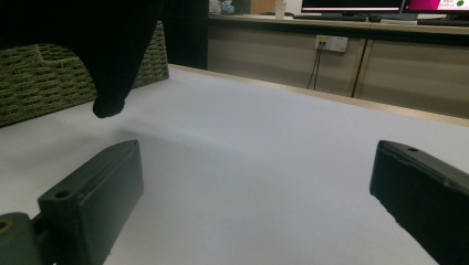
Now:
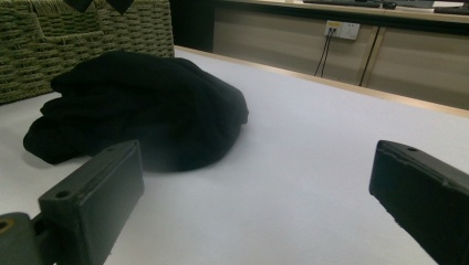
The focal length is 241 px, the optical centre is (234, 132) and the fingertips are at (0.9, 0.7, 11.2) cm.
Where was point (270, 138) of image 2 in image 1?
[266, 148]
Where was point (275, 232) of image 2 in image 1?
[272, 235]
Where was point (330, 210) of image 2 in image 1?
[327, 214]
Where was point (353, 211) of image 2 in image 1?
[351, 214]
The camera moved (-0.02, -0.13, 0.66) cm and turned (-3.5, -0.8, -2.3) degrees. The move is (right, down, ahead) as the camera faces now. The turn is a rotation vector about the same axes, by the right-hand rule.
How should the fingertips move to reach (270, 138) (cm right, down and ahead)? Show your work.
Match in image 1: (266, 148)
Lens distortion: small
With the camera's turn undone = (266, 148) rotated by (3.5, 0.8, 2.3) degrees = (269, 135)
Disparity in y = 135 - 138 = -3 px, too small to triangulate
Estimated depth ≈ 27.2 cm
Right of the camera = (x - centre x) × depth / focal length = (270 - 234) × 27.2 / 241 = 4.1 cm
Down from the camera = (y - centre y) × depth / focal length = (138 - 132) × 27.2 / 241 = 0.7 cm
From the fingertips = (right, down, depth) - fingertips = (4.1, 0.7, 27.2) - (0.9, 0.7, 11.2) = (3.2, 0.0, 16.0) cm
Is that point where the fingertips would close? no
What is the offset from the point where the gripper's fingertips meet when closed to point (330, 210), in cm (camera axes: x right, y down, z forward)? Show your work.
Match in image 1: (327, 214)
Lens distortion: small
With the camera's turn undone = (327, 214) rotated by (3.5, 0.8, 2.3) degrees = (326, 202)
Disparity in y = 202 - 210 = -8 px, too small to triangulate
Estimated depth ≈ 18.8 cm
Right of the camera = (x - centre x) × depth / focal length = (330 - 234) × 18.8 / 241 = 7.5 cm
Down from the camera = (y - centre y) × depth / focal length = (210 - 132) × 18.8 / 241 = 6.1 cm
From the fingertips = (right, down, depth) - fingertips = (7.5, 6.1, 18.8) - (0.9, 0.7, 11.2) = (6.6, 5.4, 7.6) cm
Is that point where the fingertips would close? no
